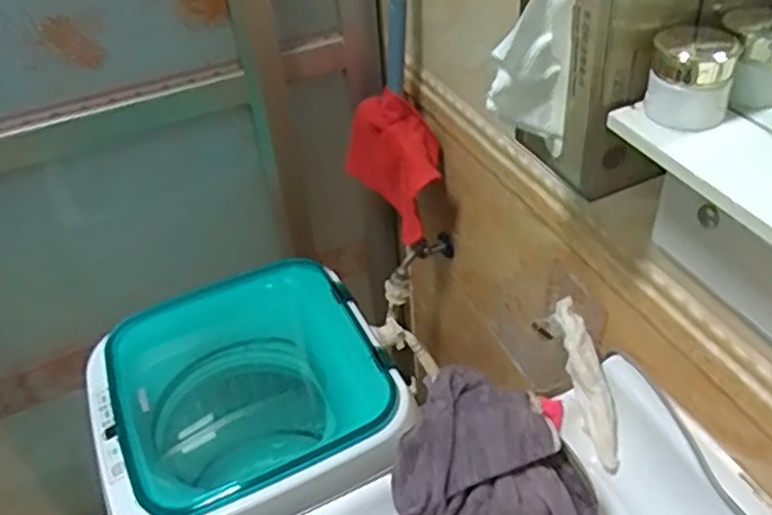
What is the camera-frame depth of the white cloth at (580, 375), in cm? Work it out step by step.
Edges: (560, 299), (616, 471)
Physical span across the view ≈ 20.3 cm
Span in pixels = √((616 - 560)² + (471 - 299)²) = 181 px
Focal length ≈ 720 px
Depth = focal length · physical span / span in pixels = 720 · 20.3 / 181 = 80.8 cm
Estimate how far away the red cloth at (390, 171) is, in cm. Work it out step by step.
Edges: (386, 89), (411, 245)
Physical span across the view ≈ 25.5 cm
Span in pixels = √((411 - 386)² + (245 - 89)²) = 158 px
Depth = focal length · physical span / span in pixels = 720 · 25.5 / 158 = 116.2 cm
